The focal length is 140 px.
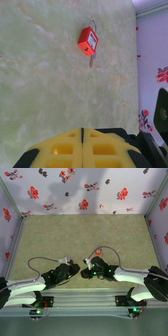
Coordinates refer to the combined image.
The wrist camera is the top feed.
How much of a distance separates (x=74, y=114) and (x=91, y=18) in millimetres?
234

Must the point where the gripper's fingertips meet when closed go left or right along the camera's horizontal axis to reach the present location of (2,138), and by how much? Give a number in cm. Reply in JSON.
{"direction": "left", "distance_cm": 8.8}

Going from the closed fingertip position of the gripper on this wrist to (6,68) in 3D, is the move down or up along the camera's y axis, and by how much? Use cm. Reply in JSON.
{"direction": "up", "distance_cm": 4.8}

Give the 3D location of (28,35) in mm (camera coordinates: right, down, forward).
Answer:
(-76, -66, 184)

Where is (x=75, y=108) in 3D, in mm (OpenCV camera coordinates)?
(-17, 45, 256)

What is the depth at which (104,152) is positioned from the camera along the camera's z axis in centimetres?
7.2

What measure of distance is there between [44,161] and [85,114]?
22.8 cm

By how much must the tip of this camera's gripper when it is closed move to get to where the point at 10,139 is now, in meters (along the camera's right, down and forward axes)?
(-0.083, 0.034, 0.059)

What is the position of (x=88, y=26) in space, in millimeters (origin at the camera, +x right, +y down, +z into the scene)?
(9, -121, 289)

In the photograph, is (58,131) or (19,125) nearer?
(19,125)

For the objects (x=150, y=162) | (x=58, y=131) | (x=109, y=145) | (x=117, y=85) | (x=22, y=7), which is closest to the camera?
(x=109, y=145)

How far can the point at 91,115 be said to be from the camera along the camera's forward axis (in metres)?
0.301

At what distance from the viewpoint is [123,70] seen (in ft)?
1.645

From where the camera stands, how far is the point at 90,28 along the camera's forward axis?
11.26 inches

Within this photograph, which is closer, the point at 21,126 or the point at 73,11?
the point at 21,126

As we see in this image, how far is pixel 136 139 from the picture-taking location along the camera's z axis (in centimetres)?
14.8

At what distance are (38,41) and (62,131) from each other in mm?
145

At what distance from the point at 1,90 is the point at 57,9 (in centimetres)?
16.8

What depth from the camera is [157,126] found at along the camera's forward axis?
119mm

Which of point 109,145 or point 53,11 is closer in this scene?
point 109,145

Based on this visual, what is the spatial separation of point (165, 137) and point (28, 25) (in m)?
0.201

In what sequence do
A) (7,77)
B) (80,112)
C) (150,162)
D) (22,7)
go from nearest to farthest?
(150,162) → (7,77) → (22,7) → (80,112)

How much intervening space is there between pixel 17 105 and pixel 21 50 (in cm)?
7.0

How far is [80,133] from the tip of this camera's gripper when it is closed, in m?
0.016

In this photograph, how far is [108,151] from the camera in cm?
7.2

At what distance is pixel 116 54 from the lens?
1.506 feet

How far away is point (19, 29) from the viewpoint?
173 mm
